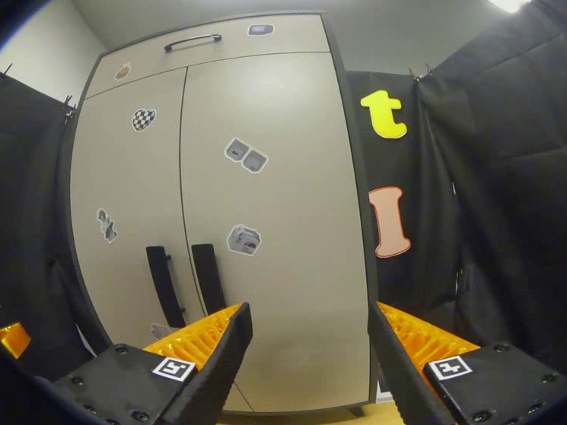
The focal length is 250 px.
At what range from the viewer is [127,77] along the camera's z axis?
1.121 feet

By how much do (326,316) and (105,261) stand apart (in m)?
0.373

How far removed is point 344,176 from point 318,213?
67 millimetres

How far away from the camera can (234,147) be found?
0.330 meters

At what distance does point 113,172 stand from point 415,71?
146.1 cm

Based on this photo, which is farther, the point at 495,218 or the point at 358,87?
the point at 358,87

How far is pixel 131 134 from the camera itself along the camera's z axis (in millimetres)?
335

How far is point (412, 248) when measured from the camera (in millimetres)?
909

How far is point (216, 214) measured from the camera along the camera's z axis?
329 mm

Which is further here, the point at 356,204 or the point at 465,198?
the point at 465,198

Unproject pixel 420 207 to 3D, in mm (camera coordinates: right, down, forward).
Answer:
(581, -18, 925)

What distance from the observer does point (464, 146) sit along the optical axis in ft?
2.403

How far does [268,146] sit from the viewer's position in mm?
328

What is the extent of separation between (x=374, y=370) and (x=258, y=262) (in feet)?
0.968

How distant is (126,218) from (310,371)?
15.74 inches

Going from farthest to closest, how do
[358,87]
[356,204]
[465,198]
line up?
1. [358,87]
2. [465,198]
3. [356,204]

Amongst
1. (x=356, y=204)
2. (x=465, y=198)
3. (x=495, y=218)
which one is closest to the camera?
(x=356, y=204)

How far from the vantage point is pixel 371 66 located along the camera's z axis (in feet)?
3.245

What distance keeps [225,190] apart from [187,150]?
9.3 cm

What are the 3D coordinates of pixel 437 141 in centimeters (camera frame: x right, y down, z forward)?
(68.8, -36.4, 89.6)

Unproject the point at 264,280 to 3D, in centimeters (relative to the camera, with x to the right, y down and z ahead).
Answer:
(-2.8, 10.7, 32.5)

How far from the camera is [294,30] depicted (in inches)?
13.12

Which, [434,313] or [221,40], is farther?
[434,313]
